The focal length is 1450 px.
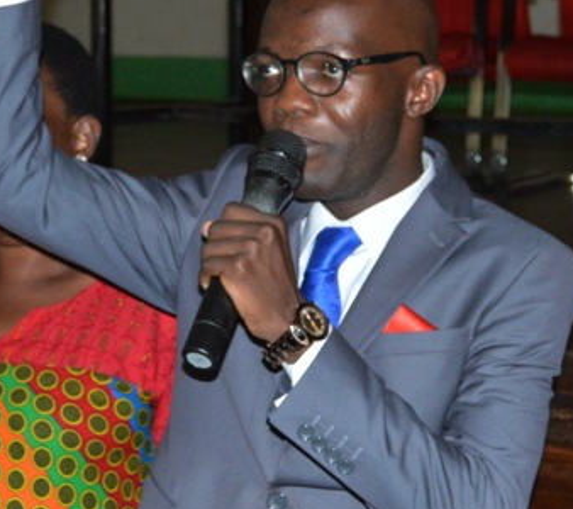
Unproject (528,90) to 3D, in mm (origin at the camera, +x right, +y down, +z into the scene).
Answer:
(1439, -975, 8522)

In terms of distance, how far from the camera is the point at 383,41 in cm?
167

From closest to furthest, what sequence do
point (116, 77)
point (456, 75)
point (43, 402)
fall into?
point (43, 402), point (456, 75), point (116, 77)

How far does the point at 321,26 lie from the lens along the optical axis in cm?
165

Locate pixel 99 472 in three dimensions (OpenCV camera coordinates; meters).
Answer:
(-0.24, 0.28, 1.94)

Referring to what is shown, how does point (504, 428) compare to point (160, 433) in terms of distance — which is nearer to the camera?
point (504, 428)

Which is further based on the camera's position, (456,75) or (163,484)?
(456,75)

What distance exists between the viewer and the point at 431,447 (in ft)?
4.85

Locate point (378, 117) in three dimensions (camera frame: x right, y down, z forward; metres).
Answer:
(0.11, -0.16, 1.66)

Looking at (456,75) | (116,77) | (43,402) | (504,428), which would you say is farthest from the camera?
(116,77)

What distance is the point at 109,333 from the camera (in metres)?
1.98

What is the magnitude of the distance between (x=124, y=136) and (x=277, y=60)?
237 inches

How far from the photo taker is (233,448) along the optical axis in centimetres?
165

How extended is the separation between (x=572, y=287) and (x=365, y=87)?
33 centimetres

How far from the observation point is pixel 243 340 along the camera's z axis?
165 centimetres

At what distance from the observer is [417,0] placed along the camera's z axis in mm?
1719

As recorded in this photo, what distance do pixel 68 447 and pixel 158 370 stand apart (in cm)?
15

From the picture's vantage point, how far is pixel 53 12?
1068cm

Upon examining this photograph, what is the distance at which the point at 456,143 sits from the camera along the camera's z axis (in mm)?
7512

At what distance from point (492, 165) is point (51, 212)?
357 centimetres

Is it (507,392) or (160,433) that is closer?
(507,392)

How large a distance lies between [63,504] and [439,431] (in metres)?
0.59

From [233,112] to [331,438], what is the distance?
3544 mm
